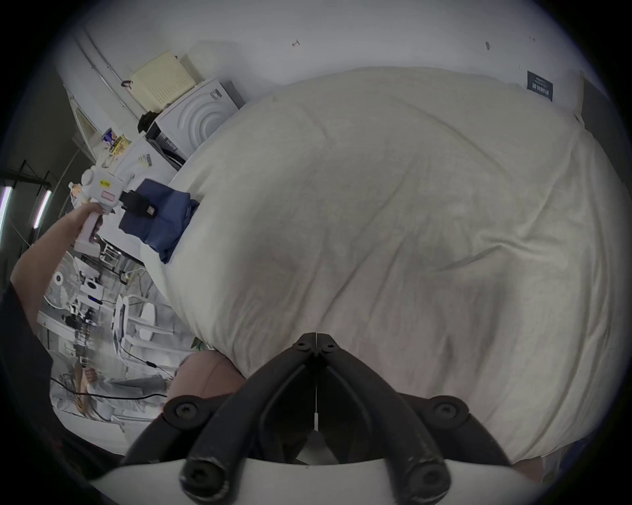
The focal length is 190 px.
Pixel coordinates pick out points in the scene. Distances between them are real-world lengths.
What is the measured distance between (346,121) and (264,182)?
0.686 ft

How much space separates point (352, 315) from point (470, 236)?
5.82 inches

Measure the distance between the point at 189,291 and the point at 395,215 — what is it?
0.36 m

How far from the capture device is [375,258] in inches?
7.20

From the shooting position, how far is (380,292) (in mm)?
167

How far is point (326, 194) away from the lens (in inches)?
9.63

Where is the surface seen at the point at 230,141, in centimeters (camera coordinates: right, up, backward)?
(-30.5, 40.0, -54.8)

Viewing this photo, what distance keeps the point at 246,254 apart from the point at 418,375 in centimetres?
25.1

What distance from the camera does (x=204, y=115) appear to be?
0.84m

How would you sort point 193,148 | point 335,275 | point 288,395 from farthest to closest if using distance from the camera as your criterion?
point 193,148, point 335,275, point 288,395

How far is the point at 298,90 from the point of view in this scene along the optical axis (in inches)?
23.98

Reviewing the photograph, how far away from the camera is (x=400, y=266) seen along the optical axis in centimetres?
17.0

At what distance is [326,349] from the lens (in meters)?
0.09

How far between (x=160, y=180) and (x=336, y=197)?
1.11 meters

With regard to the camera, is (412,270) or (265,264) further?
(265,264)

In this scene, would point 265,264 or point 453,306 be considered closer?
point 453,306

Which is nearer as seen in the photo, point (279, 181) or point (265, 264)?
point (265, 264)

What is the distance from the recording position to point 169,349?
88.5 cm

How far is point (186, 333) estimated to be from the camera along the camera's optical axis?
3.023ft

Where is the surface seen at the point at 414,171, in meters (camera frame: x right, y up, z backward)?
(0.130, 0.107, -0.208)

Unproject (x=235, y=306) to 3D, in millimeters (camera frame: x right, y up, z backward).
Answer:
(-105, -71, -226)

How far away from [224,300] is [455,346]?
10.96 inches

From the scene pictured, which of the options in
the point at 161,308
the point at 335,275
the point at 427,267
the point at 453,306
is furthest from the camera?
the point at 161,308
